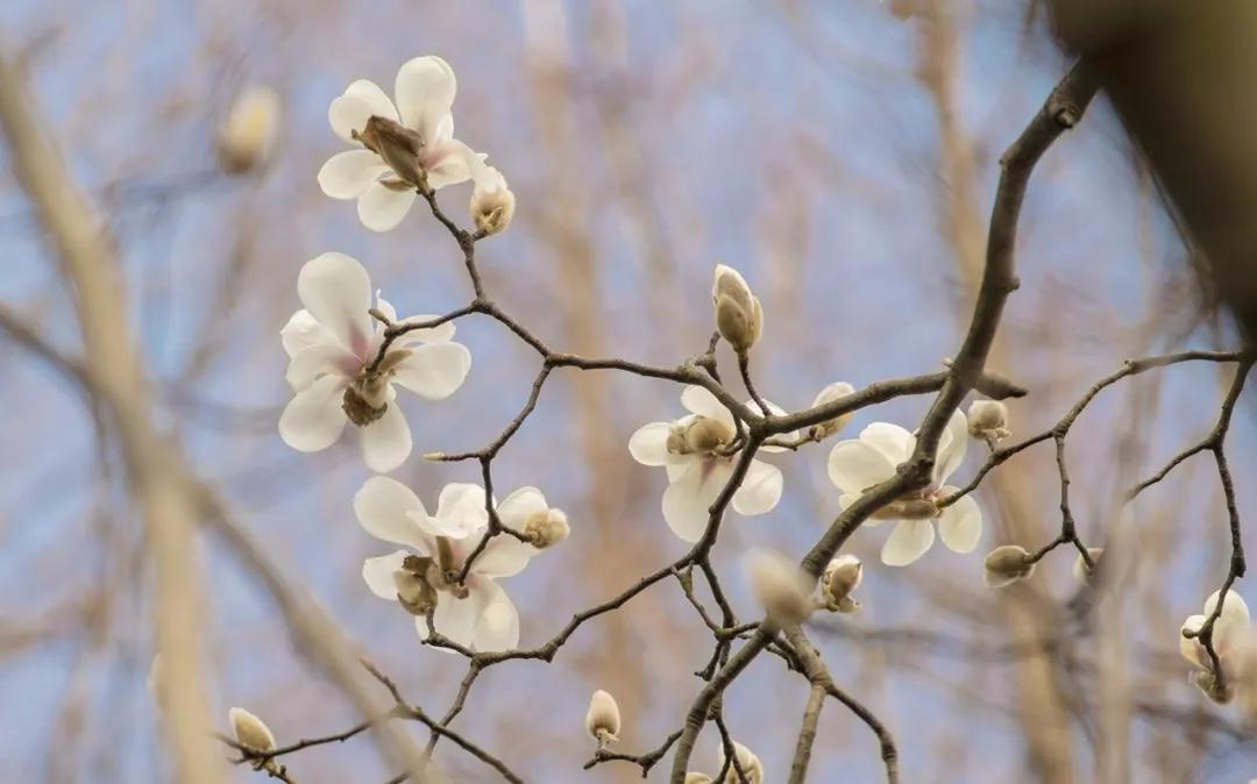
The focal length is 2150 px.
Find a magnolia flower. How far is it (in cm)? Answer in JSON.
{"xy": [349, 361], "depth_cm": 112.7}
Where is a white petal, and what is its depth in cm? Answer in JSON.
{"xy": [339, 298], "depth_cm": 111.0}
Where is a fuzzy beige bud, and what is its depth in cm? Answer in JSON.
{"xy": [736, 309], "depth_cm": 105.9}
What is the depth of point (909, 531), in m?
1.145
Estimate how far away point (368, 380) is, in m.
1.123
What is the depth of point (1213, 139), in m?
0.649
